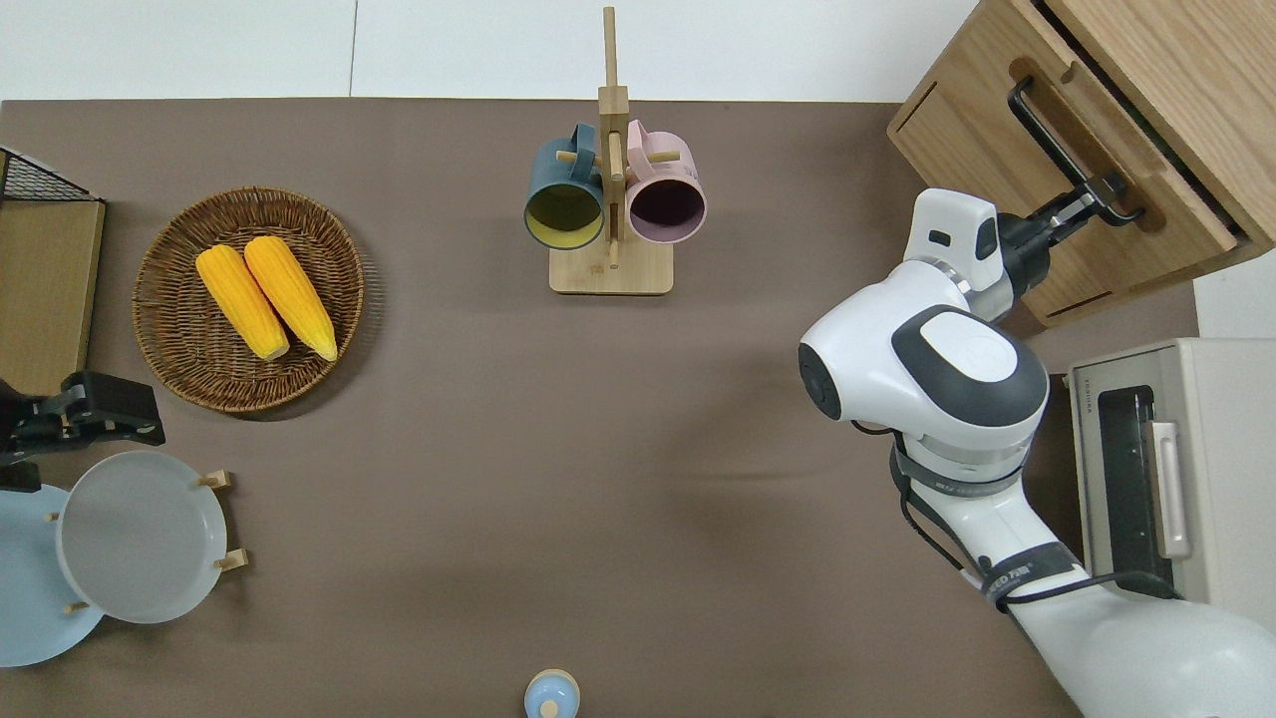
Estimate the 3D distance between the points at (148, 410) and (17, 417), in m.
0.07
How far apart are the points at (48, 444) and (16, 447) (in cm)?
1.5
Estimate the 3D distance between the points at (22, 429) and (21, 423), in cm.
0.5
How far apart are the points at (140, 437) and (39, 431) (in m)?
0.07
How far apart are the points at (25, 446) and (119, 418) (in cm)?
4.9
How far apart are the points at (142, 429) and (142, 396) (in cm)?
3.2
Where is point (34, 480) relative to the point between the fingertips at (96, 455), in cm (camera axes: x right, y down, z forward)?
-3.8, 1.7, -1.0
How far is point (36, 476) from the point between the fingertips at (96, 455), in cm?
4.3
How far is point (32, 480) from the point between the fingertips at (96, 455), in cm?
4.3
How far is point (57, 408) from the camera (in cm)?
42.7
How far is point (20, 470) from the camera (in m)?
0.50
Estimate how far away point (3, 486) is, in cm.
48.0
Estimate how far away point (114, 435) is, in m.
0.47
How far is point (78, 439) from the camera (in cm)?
45.2
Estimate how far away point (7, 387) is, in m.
0.41
